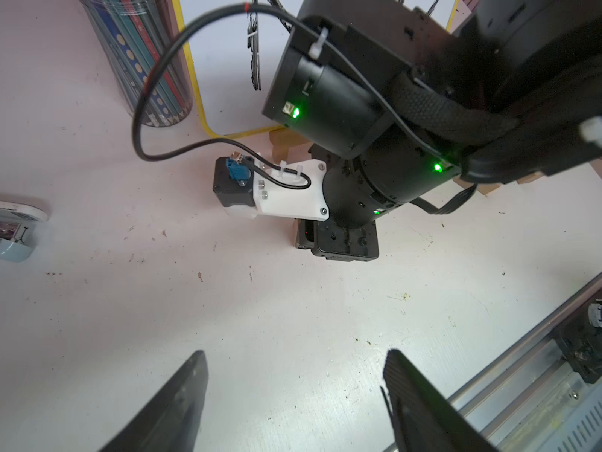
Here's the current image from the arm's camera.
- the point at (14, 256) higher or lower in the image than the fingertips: higher
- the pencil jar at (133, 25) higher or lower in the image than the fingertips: higher
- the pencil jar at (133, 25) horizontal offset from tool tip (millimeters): left: 144
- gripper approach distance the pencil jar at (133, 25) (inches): 8.4
